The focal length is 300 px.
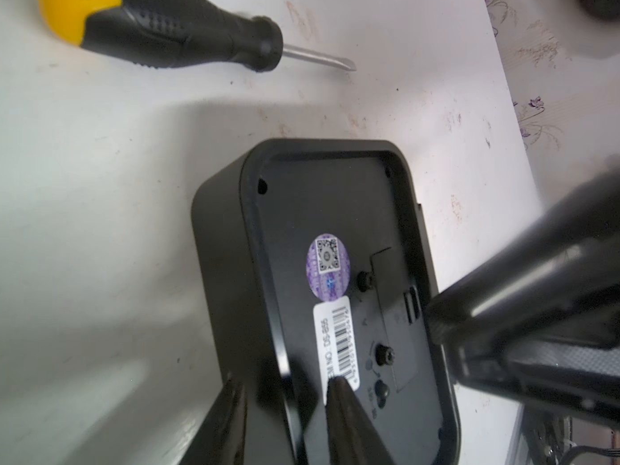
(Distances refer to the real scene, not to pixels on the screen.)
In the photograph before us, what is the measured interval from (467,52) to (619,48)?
29.2 cm

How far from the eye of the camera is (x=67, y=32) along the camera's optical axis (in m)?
0.077

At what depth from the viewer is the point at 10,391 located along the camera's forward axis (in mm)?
75

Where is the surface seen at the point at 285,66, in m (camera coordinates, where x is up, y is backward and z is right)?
(0.083, -0.156, -0.014)

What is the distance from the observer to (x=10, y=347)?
75 mm

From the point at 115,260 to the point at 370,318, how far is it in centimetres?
9.5

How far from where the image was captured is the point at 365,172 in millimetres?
130

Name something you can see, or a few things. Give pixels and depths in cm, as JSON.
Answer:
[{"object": "white barcode label", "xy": [338, 342], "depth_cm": 10.8}, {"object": "screwdriver", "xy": [162, 22], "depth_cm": 8.9}]

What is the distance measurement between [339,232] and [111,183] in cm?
8.1

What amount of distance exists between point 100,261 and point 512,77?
69.0 centimetres

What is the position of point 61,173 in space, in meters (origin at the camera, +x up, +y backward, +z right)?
(0.017, -0.085, -0.076)

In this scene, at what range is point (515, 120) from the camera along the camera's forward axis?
1.592 feet

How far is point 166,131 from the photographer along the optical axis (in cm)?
10.9

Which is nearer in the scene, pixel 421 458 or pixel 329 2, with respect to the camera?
pixel 421 458

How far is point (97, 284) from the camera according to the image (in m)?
0.090

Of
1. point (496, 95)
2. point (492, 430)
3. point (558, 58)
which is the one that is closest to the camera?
point (492, 430)

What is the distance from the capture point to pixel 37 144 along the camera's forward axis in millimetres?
82

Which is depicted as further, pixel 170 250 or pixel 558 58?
pixel 558 58
